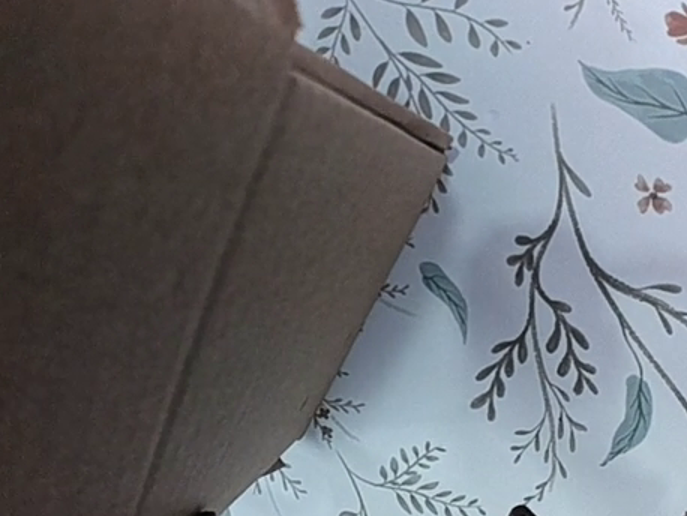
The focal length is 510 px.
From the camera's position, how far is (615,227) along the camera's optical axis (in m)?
0.122

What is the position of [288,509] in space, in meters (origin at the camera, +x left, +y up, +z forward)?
(0.020, -0.090, 0.169)

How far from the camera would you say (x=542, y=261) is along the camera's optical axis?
5.13 inches

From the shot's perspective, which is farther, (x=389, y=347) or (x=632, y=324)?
(x=389, y=347)

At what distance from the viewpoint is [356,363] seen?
0.154 metres

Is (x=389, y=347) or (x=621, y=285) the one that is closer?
(x=621, y=285)

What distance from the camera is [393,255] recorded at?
0.459ft

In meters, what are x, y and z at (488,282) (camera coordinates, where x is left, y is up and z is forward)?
(-0.040, -0.007, 0.137)

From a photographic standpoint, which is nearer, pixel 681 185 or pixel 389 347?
pixel 681 185

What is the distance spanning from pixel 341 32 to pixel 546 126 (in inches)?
2.71

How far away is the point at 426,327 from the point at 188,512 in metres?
0.085

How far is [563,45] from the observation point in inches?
4.85

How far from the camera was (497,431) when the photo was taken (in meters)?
0.138

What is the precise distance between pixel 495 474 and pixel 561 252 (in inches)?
2.68

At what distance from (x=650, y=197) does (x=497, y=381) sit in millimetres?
66

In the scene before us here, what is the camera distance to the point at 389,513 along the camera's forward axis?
153 millimetres

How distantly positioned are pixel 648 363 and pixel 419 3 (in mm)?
122

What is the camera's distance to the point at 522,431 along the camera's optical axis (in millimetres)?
135

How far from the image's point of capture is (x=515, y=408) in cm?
13.5

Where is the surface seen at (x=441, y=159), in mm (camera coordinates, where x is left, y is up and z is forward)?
(-26, 26, 132)

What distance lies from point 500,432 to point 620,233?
6.5cm
